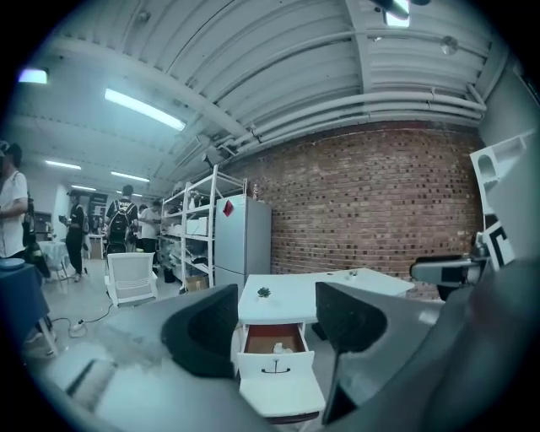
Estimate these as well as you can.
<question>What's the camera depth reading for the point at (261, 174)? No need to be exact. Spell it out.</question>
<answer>One hundred ninety centimetres</answer>
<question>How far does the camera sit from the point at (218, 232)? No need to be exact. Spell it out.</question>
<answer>One hundred forty-three centimetres</answer>
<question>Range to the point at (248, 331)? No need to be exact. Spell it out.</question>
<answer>Fifty-four centimetres</answer>
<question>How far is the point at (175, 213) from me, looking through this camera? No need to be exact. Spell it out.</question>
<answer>Two hundred eighteen centimetres</answer>
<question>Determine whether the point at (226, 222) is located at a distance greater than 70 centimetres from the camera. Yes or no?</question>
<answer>Yes</answer>
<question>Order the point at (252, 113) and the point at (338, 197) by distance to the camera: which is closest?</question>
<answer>The point at (338, 197)</answer>
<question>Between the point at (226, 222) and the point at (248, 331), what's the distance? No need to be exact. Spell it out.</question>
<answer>One hundred seven centimetres</answer>
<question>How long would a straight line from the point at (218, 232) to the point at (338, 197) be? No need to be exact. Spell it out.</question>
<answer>One hundred forty-four centimetres</answer>
